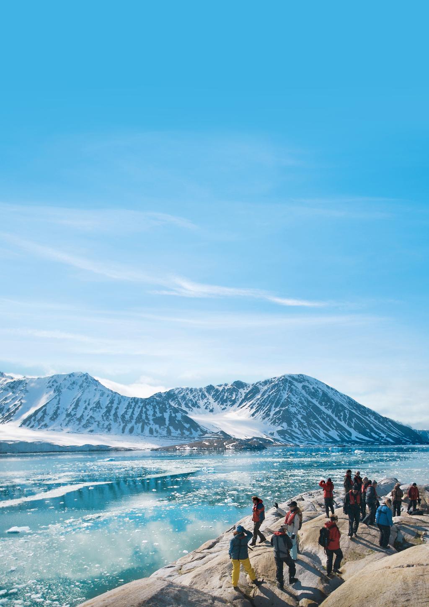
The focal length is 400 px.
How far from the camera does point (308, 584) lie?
51.2 ft

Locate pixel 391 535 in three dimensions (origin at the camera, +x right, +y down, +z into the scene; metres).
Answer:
(8.44, 11.05, 18.89)

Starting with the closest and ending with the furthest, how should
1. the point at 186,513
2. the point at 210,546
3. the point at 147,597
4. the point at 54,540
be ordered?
the point at 147,597
the point at 210,546
the point at 54,540
the point at 186,513

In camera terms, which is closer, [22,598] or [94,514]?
[22,598]

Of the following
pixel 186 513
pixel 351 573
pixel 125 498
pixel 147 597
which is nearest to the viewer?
pixel 147 597

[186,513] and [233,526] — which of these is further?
[186,513]

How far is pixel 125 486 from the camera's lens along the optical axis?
64.4 meters

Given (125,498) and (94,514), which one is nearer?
(94,514)

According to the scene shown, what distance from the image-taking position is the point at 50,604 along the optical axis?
64.0ft

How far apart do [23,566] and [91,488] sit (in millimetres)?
39176

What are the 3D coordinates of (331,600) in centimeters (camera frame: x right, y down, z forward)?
(367, 931, 1245)

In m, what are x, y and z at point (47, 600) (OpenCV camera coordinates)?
(-8.46, 15.03, 20.06)

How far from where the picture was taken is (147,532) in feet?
109

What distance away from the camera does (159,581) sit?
507 inches

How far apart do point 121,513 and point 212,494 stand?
49.4 feet

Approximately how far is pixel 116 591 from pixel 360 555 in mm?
11057

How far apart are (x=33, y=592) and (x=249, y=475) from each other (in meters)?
60.4

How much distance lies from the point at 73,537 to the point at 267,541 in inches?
790

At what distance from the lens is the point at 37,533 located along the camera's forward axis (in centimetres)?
3384

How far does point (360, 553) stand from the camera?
17719mm

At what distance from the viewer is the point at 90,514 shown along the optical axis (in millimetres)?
41719

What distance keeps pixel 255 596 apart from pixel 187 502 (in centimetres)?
3527

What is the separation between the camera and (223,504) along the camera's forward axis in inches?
1757
